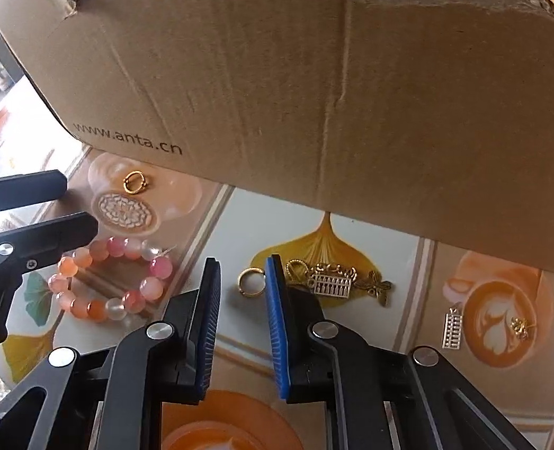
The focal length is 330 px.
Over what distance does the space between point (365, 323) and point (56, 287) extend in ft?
0.480

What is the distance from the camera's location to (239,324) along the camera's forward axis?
130 mm

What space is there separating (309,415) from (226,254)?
8.0 cm

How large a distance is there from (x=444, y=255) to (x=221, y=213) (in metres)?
0.109

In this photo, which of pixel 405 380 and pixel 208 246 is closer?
pixel 405 380

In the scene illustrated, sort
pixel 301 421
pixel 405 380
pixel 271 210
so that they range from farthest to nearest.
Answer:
1. pixel 271 210
2. pixel 301 421
3. pixel 405 380

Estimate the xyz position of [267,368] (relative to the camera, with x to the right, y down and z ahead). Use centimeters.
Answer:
(-0.3, 6.0, 12.5)

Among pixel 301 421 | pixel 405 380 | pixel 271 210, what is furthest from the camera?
pixel 271 210

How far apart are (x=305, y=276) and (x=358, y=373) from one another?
0.074 metres

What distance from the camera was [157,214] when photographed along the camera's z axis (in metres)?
0.153

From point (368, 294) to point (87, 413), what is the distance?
11.5 centimetres

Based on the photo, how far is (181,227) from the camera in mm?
150

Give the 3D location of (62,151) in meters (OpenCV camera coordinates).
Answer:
(-0.135, -0.044, 0.169)

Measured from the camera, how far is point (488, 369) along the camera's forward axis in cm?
11.5

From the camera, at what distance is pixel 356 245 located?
0.145 meters

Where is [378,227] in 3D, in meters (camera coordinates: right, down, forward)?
(0.048, 0.002, 0.146)

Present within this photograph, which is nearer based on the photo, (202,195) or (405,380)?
(405,380)

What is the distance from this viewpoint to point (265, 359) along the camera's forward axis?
12.6 centimetres

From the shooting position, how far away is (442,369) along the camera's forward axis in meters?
0.068

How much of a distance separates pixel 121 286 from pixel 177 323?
2.60 inches

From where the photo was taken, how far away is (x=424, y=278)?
137mm

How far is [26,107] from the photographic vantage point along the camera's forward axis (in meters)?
0.190
